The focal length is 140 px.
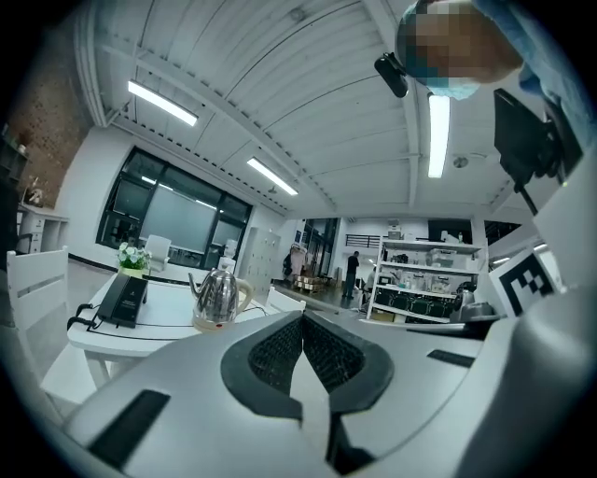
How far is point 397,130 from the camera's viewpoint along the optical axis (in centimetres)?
127.4

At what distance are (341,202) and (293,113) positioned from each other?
246.1 centimetres

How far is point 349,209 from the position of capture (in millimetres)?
3542

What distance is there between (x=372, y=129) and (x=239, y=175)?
10.326 ft

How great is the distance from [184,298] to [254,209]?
12.900 ft

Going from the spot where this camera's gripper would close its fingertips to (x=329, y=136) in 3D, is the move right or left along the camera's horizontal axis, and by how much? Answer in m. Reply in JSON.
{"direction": "right", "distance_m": 0.411}

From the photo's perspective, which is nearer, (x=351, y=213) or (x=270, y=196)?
(x=351, y=213)

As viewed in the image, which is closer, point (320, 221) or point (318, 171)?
point (318, 171)

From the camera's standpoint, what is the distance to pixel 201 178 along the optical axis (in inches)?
119.62

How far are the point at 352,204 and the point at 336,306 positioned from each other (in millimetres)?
2644

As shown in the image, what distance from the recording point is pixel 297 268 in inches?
201.40

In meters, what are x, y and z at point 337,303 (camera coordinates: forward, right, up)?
(3.493, 0.981, -1.697)

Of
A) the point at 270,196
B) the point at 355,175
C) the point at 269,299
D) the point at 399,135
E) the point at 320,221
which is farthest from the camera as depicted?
the point at 320,221

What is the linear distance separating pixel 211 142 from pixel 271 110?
1537 mm

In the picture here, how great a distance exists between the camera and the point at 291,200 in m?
4.117

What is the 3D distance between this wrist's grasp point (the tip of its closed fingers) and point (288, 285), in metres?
4.832

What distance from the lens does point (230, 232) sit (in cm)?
381.4

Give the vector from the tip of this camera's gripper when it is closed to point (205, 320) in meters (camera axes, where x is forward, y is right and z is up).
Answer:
(0.254, -0.312, -0.205)

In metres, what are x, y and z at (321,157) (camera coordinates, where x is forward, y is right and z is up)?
(2.176, 0.357, 1.421)

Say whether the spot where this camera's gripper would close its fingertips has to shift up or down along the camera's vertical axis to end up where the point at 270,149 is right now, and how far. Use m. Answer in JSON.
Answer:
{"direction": "up", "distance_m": 1.493}

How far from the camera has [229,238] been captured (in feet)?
12.409

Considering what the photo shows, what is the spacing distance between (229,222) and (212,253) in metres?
0.985

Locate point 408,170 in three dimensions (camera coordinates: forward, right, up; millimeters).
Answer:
(1838, 1776, 1158)

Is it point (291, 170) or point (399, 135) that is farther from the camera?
point (291, 170)

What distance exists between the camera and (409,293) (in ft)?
6.893

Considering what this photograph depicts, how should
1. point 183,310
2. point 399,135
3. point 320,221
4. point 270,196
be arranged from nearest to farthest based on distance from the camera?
point 183,310 → point 399,135 → point 270,196 → point 320,221

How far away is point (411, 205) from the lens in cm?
249.3
